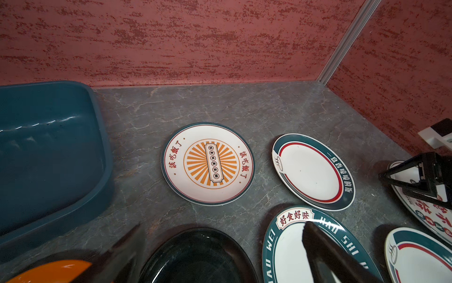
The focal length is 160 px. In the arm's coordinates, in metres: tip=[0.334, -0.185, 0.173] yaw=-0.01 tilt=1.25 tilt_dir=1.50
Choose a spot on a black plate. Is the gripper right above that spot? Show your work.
Black plate: at (201, 255)
Spot straight below the gripper: (200, 273)
Offset right in the image ≈ 0.000 m
Offset up in the image ≈ 0.017 m
Image right, in the arm's axes = (cos(yaw), sin(yaw)) = (cos(-0.01), sin(-0.01)) = (1.000, -0.010)
Image up, in the arm's axes = (-sin(yaw), cos(yaw)) = (0.010, 1.000)
Move = offset right * image right + offset up * image up = 0.000 * (1.000, -0.010) + 0.017 * (0.010, 1.000) = (0.000, 0.017) m
New position = tip + move = (0.334, -0.185) + (0.000, 0.017) = (0.334, -0.168) m
Length of the move = sqrt(0.000^2 + 0.017^2) = 0.017 m
Lined up (within 0.02 m)? 0.017 < 0.02, so yes
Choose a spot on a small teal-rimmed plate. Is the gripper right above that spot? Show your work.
Small teal-rimmed plate: at (207, 158)
Spot straight below the gripper: (200, 273)
Offset right in the image ≈ -0.002 m
Offset up in the image ≈ 0.170 m
Image right, in the arm's axes = (cos(yaw), sin(yaw)) = (cos(-0.01), sin(-0.01)) = (1.000, -0.010)
Image up, in the arm's axes = (-sin(yaw), cos(yaw)) = (0.010, 1.000)
Move = offset right * image right + offset up * image up = -0.002 * (1.000, -0.010) + 0.170 * (0.010, 1.000) = (0.000, 0.170) m
New position = tip + move = (0.334, -0.185) + (0.000, 0.170) = (0.334, -0.015) m
Length of the move = sqrt(0.000^2 + 0.170^2) = 0.170 m
Lined up (within 0.02 m)? 0.170 >= 0.02, so no
